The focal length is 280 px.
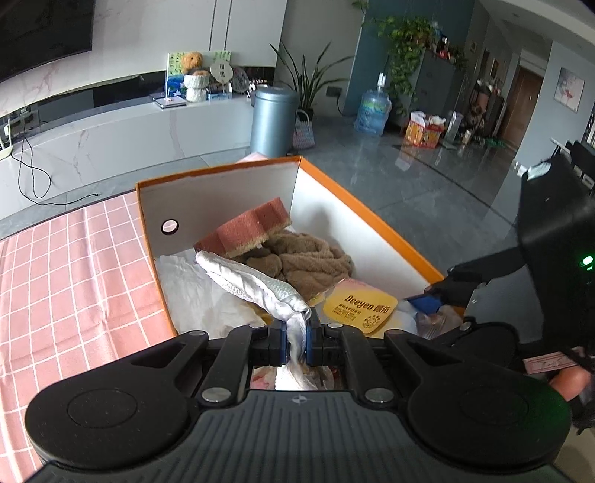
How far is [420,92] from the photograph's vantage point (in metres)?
2.095

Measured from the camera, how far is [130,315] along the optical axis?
0.243 m

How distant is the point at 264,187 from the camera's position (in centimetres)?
33.3

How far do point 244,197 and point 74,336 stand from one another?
0.832ft

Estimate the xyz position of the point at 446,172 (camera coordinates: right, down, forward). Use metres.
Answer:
(1.164, -0.583, 1.914)

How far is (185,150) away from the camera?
1337mm

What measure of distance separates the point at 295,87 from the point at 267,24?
1.655 ft

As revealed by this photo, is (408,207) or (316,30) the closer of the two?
(408,207)

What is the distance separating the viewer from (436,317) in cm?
20.0

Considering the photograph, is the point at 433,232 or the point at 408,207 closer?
the point at 433,232

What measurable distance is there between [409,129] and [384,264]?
97.73 inches

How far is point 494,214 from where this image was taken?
5.178 feet

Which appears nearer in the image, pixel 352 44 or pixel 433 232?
pixel 433 232

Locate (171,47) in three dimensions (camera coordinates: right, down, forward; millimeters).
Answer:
(-684, -1079, 1097)

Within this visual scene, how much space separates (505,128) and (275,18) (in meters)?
4.323

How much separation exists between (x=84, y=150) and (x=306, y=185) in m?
1.244

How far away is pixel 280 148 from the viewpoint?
1469mm

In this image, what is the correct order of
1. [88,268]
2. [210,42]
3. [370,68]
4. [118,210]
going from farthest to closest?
1. [370,68]
2. [210,42]
3. [118,210]
4. [88,268]

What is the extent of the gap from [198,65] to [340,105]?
51.33 inches

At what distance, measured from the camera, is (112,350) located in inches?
8.19

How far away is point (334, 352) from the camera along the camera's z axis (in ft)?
0.305

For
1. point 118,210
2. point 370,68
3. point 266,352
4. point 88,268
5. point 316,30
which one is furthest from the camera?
point 370,68

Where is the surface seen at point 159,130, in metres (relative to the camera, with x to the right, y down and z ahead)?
(-0.693, -0.582, 1.172)
